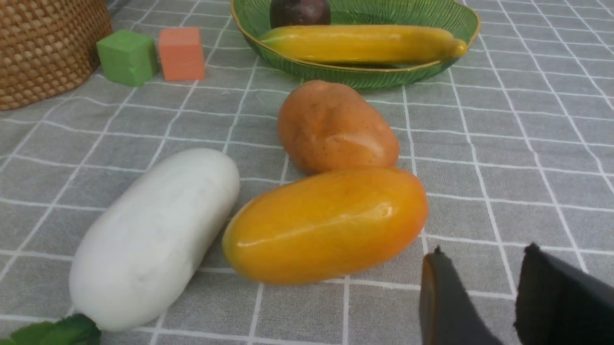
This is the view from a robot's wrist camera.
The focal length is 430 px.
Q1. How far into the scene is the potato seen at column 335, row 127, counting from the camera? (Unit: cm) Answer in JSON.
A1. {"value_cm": 27.4}

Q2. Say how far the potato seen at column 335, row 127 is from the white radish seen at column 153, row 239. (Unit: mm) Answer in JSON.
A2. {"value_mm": 126}

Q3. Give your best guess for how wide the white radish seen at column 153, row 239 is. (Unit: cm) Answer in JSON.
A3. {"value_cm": 5.5}

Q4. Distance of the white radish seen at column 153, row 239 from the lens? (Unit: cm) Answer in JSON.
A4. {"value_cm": 21.2}

